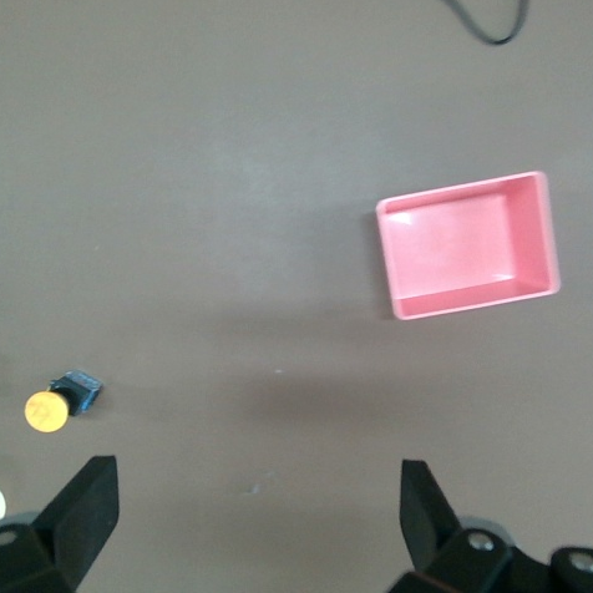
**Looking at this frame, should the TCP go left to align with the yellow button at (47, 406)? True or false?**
true

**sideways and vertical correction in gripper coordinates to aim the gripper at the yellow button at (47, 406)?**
21.6 centimeters to the left and 7.5 centimeters down

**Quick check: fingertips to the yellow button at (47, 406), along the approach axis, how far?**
about 27.5 centimeters

